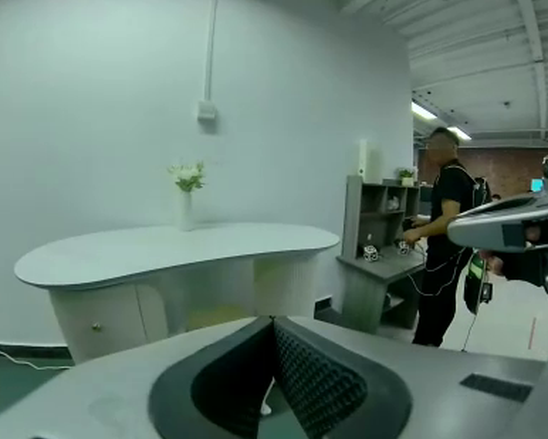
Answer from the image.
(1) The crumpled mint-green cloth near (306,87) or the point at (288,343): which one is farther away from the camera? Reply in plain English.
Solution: I don't see a crumpled mint-green cloth.
(2) What's the z-distance of the point at (124,108) from the camera? Give it in inches. Reply in plain English.
Solution: The depth of the point at (124,108) is 30.8 inches.
(3) From the camera, how far is the table near (181,252)? Give it in inches. Reply in plain English.
Solution: In camera coordinates, the table near (181,252) has a depth of 25.0 inches.
